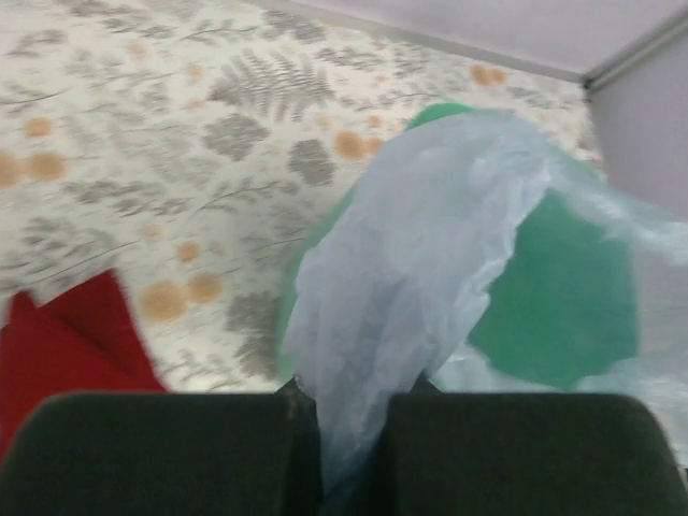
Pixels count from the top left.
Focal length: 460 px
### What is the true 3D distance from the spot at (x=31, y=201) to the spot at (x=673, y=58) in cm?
About 93.5 centimeters.

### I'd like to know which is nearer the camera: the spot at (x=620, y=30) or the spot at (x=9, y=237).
The spot at (x=9, y=237).

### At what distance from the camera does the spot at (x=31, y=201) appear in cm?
About 42.0 centimeters.

